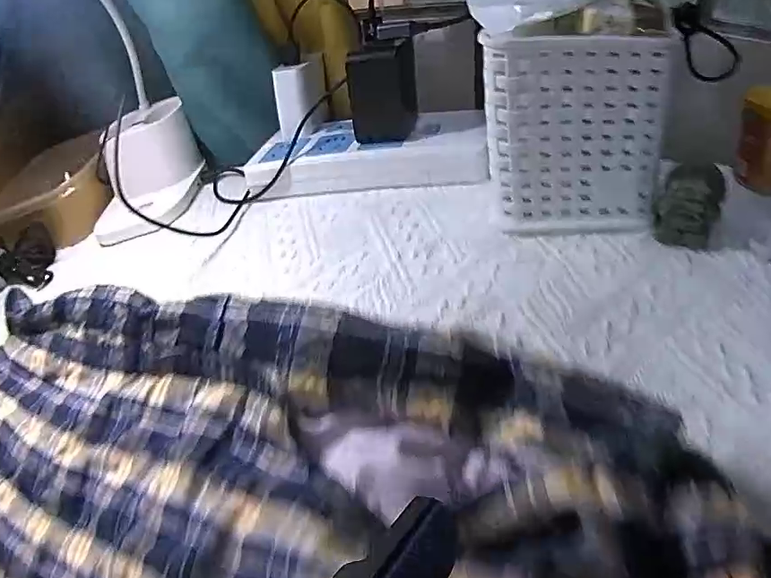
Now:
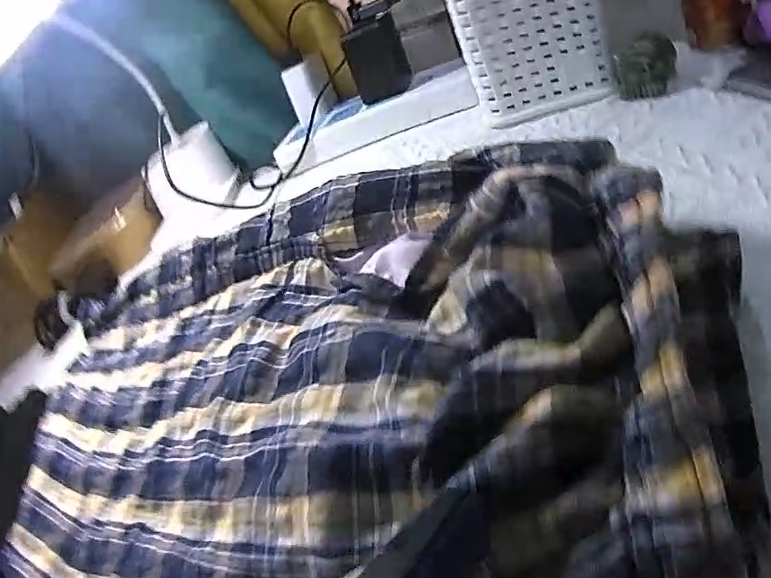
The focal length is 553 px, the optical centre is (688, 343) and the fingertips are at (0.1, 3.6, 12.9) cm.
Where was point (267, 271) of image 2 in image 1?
[213, 383]
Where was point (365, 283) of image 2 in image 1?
[342, 496]
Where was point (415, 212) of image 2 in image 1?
[408, 397]
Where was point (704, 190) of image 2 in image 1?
[747, 426]
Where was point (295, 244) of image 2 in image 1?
[250, 369]
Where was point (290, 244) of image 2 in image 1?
[243, 365]
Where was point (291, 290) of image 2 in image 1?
[242, 433]
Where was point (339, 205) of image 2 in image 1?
[311, 352]
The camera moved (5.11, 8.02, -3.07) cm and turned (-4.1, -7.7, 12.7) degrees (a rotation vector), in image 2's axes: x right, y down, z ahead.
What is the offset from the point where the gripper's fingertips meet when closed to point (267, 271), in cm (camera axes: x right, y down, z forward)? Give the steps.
Same point in image 1: (213, 383)
Lens distortion: too large to triangulate
Depth ≈ 22.1 cm
Right of the camera ≈ -21.6 cm
Down from the camera ≈ -3.7 cm
Offset = (right, down, depth) - fingertips = (-21.6, -3.7, 22.1) - (0.1, 3.6, 12.9) = (-21.7, -7.3, 9.2) cm
Between the fingers? no
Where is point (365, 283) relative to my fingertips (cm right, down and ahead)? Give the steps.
Same point in image 1: (342, 496)
Lens distortion: too large to triangulate
Depth ≈ 18.9 cm
Right of the camera ≈ -12.6 cm
Down from the camera ≈ -2.4 cm
Offset = (right, down, depth) - fingertips = (-12.6, -2.4, 18.9) - (0.1, 3.6, 12.9) = (-12.7, -6.0, 6.0) cm
Between the fingers? no
